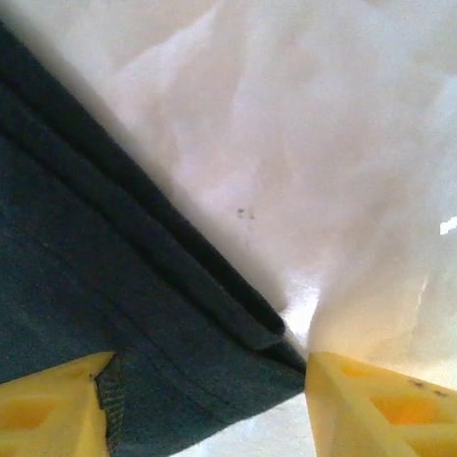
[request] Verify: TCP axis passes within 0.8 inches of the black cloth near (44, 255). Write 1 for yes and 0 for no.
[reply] 0
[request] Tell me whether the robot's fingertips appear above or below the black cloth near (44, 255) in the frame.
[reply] below
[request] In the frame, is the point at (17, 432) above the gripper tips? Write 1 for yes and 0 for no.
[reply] 0
